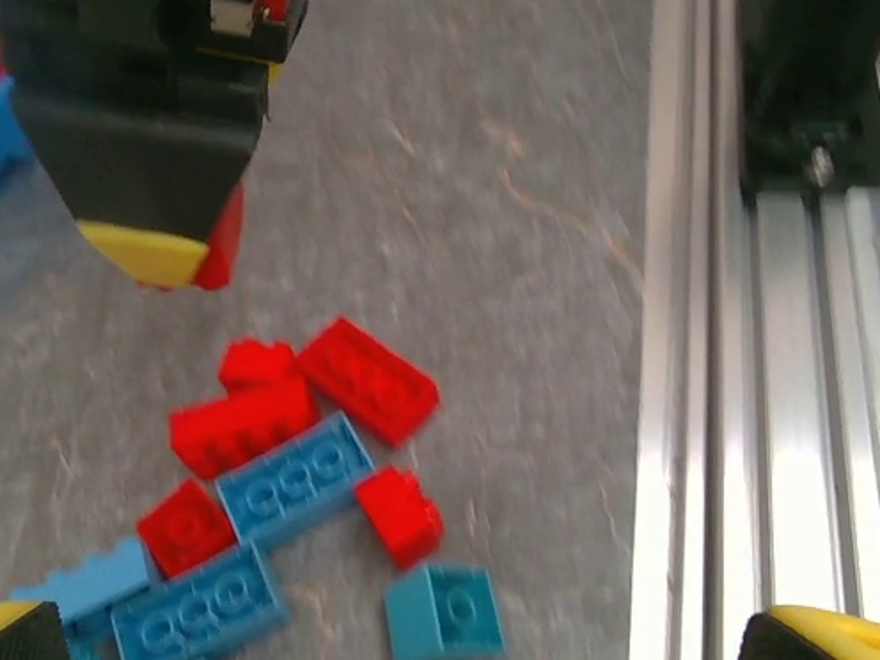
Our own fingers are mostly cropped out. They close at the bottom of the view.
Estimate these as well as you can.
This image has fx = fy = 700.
How far are the tips of the gripper jaws from the light blue lego located at (444, 620)?
roughly 17.4cm
How far apart sideways are the gripper tips and the blue brick located at (298, 483), and in what direction?
left 4.6cm
Is the gripper going to be short of the blue brick located at (298, 483) even after moving 39cm in the direction it points?
no
